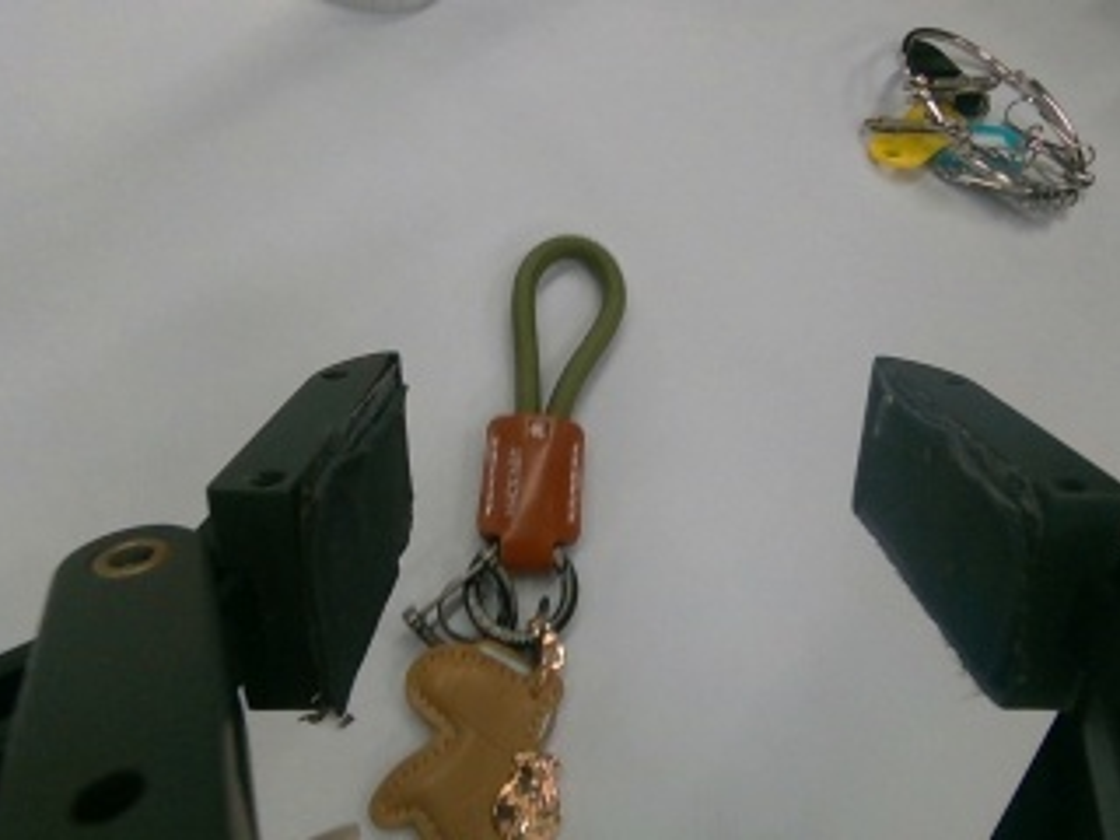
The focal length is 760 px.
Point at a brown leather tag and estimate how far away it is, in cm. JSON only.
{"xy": [533, 442], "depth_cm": 19.3}
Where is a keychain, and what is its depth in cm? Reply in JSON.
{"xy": [470, 789], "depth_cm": 16.2}
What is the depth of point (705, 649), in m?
0.192
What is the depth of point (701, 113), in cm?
27.6
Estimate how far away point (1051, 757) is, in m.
0.197
